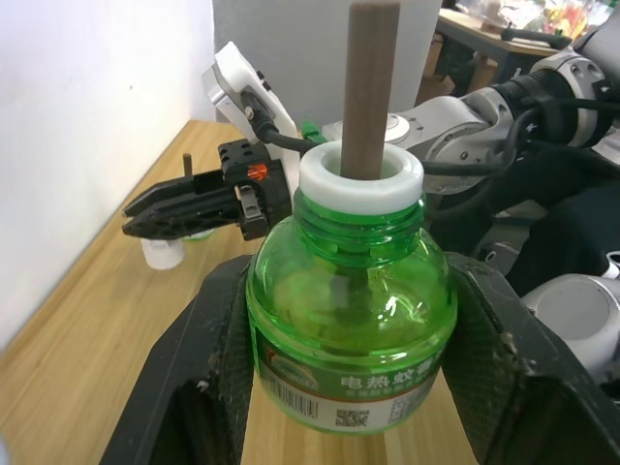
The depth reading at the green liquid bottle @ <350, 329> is 6.5 centimetres.
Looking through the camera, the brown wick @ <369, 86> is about 5.9 centimetres away.
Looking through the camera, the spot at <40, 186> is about 25.8 centimetres away.
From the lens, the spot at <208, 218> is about 23.8 centimetres away.
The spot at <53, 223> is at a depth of 27.4 centimetres.
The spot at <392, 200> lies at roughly 6.1 centimetres from the camera.
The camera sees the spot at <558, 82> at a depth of 24.4 centimetres.
